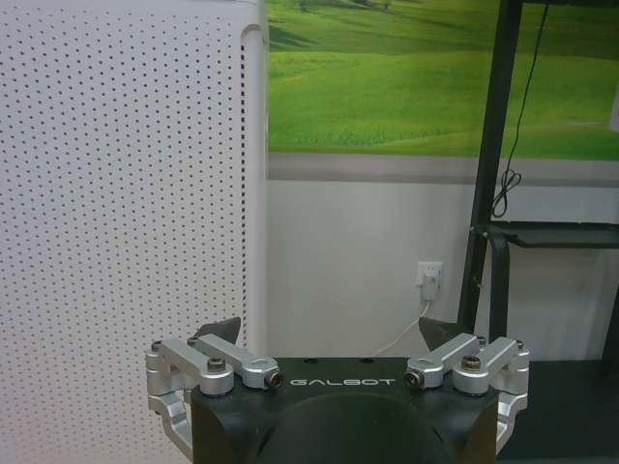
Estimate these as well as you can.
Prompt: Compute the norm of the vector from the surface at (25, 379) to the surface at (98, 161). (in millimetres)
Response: 458 millimeters

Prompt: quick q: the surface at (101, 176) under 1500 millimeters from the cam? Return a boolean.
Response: true

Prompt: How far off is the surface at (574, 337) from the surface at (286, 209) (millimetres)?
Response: 1119 millimeters

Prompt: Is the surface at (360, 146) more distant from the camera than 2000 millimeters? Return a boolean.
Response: false

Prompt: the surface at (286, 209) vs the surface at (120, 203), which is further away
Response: the surface at (286, 209)

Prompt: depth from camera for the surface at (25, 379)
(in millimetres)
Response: 730 millimeters

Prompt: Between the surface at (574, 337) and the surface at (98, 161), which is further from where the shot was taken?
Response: the surface at (574, 337)

